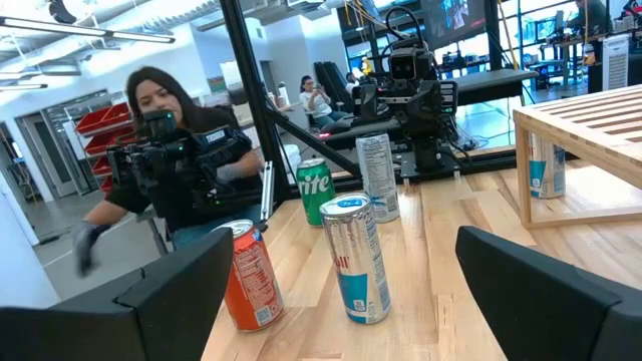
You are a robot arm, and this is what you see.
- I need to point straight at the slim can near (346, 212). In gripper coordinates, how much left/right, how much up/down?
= Right: 1.5 cm, down: 8.1 cm
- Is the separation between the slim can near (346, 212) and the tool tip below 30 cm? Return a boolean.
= True
